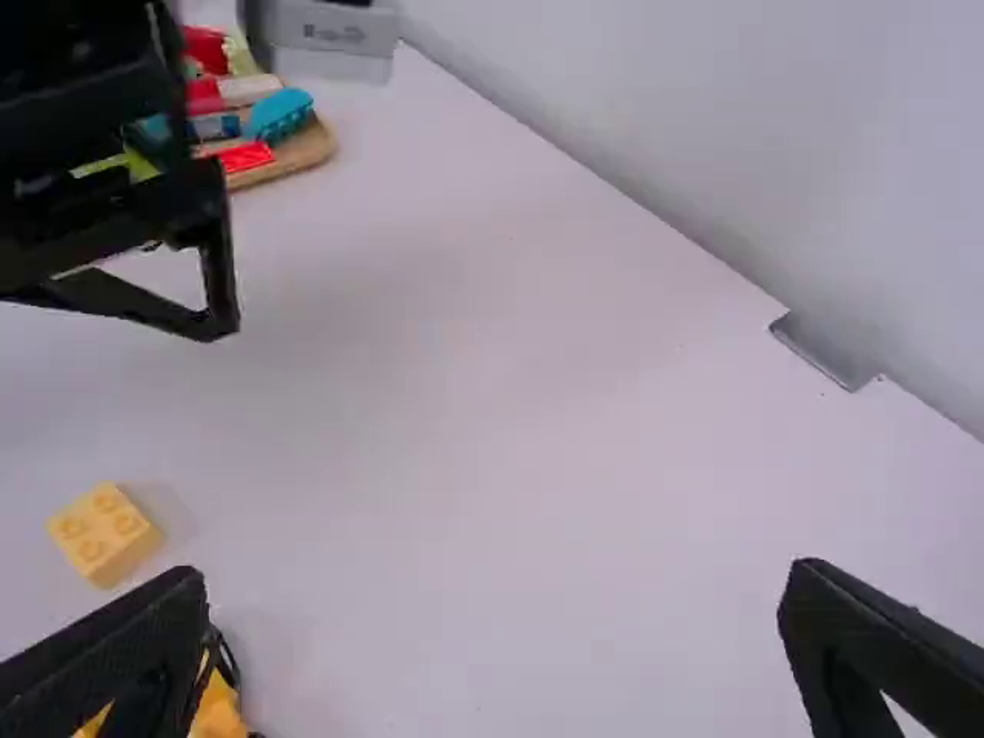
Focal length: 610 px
Give the depth of the yellow brick located at x=106, y=532 relative to the camera. Round it. Don't use digits.

twenty-six centimetres

Need the left-right offset of the yellow brick located at x=106, y=532 wrt the fingertips. Round it. Don't use digits.

seventeen centimetres left

